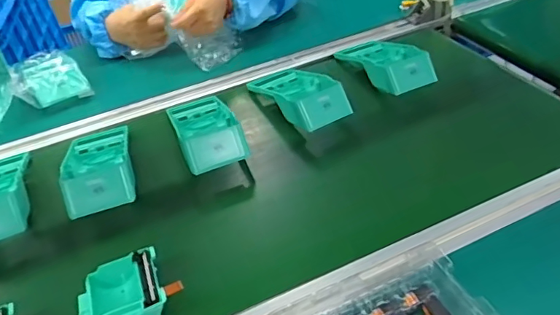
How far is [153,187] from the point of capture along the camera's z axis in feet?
2.128

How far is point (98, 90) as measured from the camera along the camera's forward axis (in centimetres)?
96.7

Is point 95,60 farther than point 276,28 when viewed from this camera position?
No

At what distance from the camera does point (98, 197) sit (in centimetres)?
59.4

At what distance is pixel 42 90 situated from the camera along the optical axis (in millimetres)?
806

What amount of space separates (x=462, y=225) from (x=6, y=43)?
98.6 cm

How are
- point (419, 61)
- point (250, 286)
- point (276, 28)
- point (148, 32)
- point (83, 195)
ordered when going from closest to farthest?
point (83, 195), point (250, 286), point (419, 61), point (148, 32), point (276, 28)

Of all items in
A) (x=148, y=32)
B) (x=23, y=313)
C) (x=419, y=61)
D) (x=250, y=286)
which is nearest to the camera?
(x=23, y=313)

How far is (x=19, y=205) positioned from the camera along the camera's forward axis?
60.3 cm

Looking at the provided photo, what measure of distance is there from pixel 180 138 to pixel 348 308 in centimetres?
33.3

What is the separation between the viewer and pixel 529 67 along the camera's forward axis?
91.1 cm

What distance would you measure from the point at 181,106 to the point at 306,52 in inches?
9.95

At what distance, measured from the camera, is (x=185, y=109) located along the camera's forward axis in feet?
2.524

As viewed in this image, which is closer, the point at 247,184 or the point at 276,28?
the point at 247,184

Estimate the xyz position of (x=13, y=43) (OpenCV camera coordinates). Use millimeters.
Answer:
(-595, -255, 1097)

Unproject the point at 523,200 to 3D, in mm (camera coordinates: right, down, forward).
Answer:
(284, 49, 573)

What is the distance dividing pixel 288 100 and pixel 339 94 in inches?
2.95

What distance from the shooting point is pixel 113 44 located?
0.940 metres

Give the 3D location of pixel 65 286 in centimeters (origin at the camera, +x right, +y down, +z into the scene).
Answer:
(-23.8, 14.3, 55.6)

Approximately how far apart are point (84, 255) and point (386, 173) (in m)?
0.682

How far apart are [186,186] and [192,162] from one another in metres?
0.033

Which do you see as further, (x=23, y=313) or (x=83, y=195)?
(x=83, y=195)

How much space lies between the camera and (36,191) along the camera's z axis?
2.226 ft
